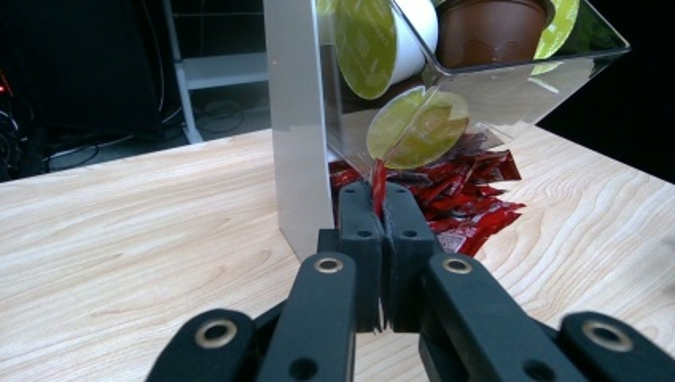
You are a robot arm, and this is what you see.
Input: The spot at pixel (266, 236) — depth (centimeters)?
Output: Somewhere near 33.5 cm.
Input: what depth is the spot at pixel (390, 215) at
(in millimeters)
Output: The spot at pixel (390, 215) sits about 92 mm away.
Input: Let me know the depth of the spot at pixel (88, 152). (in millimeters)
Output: I'd say 1568 mm.
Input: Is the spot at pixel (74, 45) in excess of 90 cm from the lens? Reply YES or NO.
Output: YES
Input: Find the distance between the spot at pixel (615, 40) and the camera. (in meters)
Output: Somewhere near 0.178 m.
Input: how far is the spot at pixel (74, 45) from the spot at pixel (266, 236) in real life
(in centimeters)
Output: Close to 148.6 cm.
